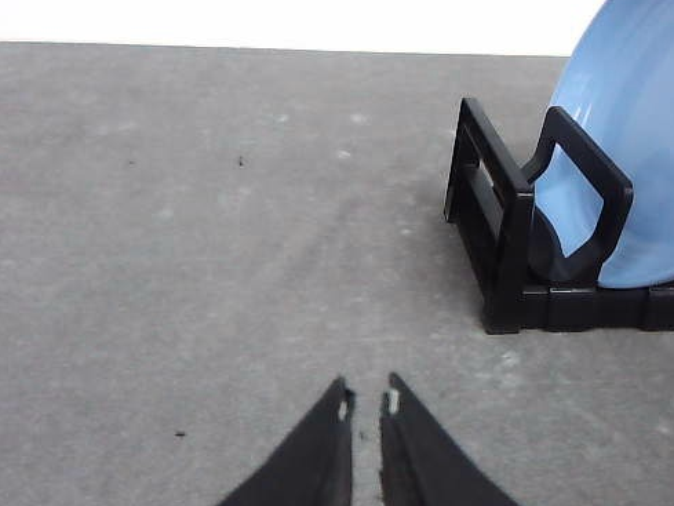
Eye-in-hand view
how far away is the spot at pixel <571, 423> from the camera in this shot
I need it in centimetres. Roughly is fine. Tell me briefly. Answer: Around 26 centimetres.
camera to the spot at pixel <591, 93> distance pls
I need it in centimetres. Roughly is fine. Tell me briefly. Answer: The depth is 39 centimetres.
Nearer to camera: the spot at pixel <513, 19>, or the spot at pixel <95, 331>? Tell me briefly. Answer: Should be the spot at pixel <95, 331>.
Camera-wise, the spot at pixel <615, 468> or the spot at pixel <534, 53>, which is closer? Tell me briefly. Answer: The spot at pixel <615, 468> is closer to the camera.
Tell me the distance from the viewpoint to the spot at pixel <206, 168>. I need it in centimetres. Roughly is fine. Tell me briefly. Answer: Roughly 45 centimetres from the viewpoint.
